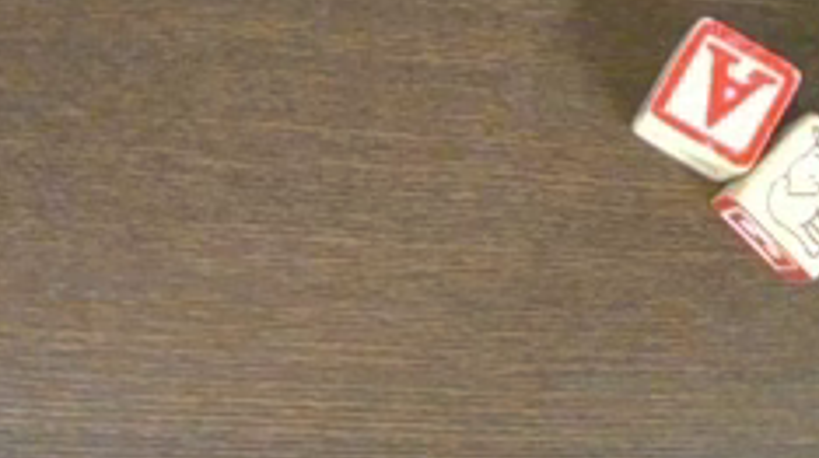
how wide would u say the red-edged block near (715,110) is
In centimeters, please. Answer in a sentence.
Width-wise, the red-edged block near (715,110) comes in at 3.2 cm.

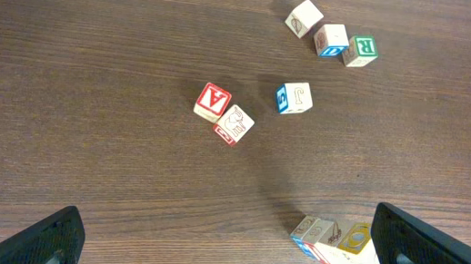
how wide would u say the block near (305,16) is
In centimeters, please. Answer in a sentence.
Width-wise, the block near (305,16) comes in at 4.0 cm.

